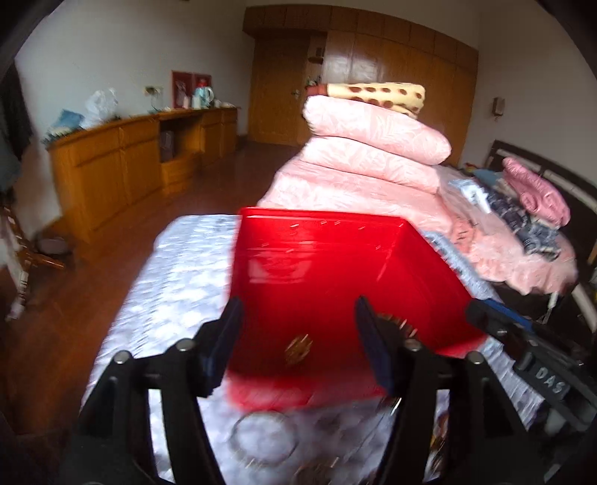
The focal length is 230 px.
Q1. What's the camera's distance to the surface at (340, 300)?
(A) 27 cm
(B) 55 cm
A1. (A) 27 cm

Q2. what depth is the surface at (278, 331) at
(A) 22 cm
(B) 93 cm
(C) 45 cm
(D) 190 cm
A2. (A) 22 cm

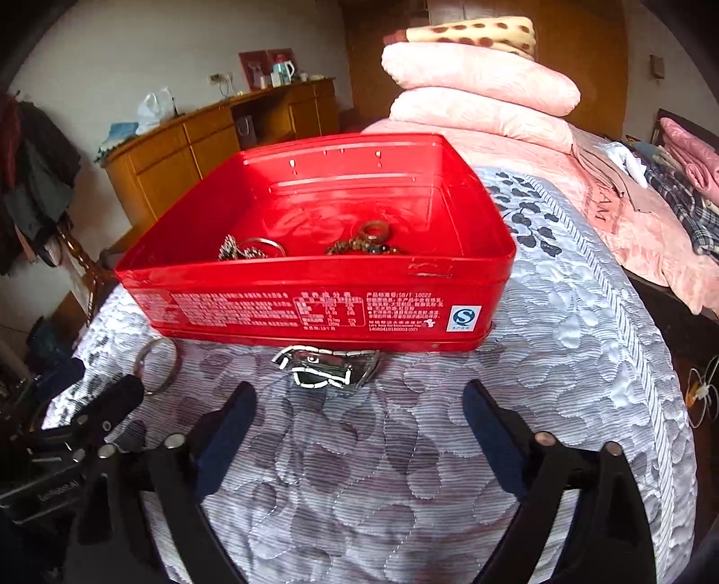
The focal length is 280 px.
Q3. What's the camera's distance to the surface at (389, 235)?
(A) 23 cm
(B) 179 cm
(C) 46 cm
(D) 91 cm
A3. (A) 23 cm

Q4. what depth is the surface at (471, 280) at
(A) 11 cm
(B) 23 cm
(C) 3 cm
(D) 6 cm
A4. (A) 11 cm

